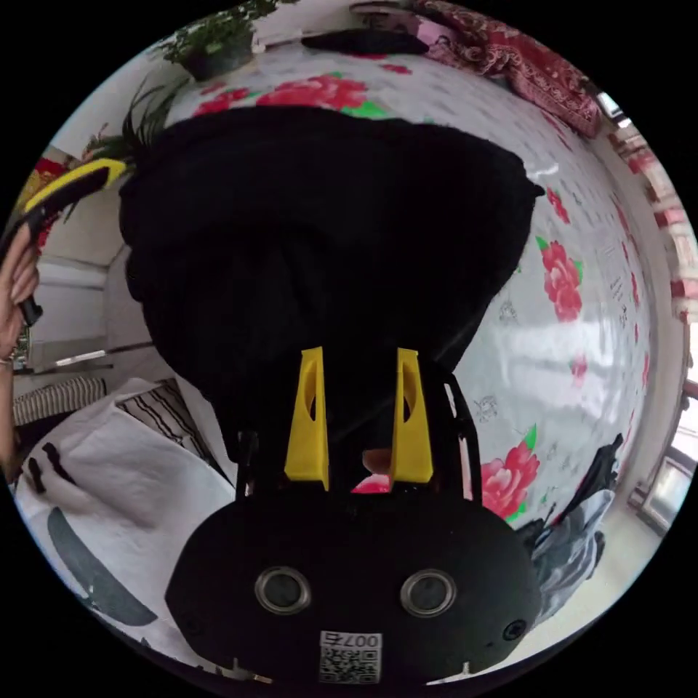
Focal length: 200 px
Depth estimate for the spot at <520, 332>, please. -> approx. 0.241 m
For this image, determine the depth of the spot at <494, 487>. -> approx. 0.258 m
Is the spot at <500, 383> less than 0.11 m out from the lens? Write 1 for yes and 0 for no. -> 0
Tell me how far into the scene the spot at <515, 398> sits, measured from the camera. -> approx. 0.253 m
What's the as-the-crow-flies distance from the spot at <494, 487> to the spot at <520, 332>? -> approx. 0.263 m
